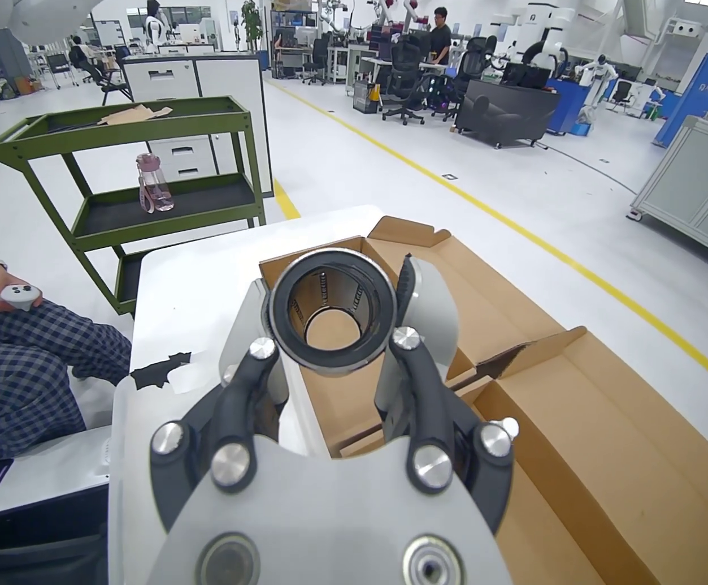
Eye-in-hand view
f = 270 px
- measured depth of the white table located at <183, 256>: 57.8 cm
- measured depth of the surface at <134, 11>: 410.6 cm
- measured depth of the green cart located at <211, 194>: 112.5 cm
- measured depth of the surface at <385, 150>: 284.2 cm
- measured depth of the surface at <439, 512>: 5.4 cm
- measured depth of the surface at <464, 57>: 348.8 cm
